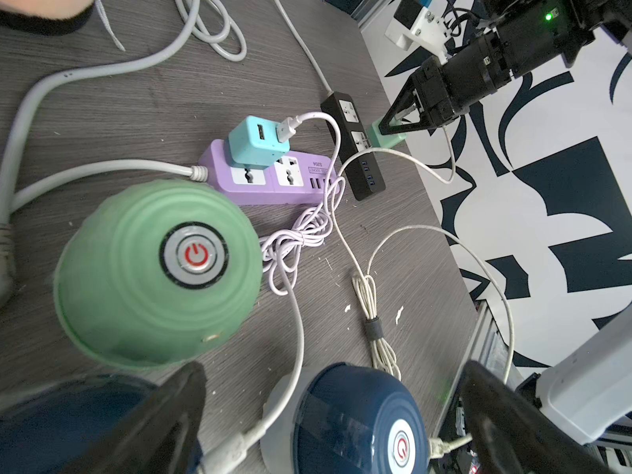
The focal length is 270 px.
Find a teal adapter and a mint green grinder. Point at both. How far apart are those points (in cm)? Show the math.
Teal adapter: pixel (255, 149), depth ≈ 21.7 cm
Mint green grinder: pixel (158, 275), depth ≈ 10.7 cm
Gap in the image plane ≈ 7.9 cm
Depth gap = 21.7 - 10.7 = 11.0 cm
Total distance = √(gap in the image plane² + depth gap²) = √(7.9² + 11.0²) = 13.5 cm
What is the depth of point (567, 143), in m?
0.496
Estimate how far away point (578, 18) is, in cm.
24.0
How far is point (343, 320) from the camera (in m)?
0.324
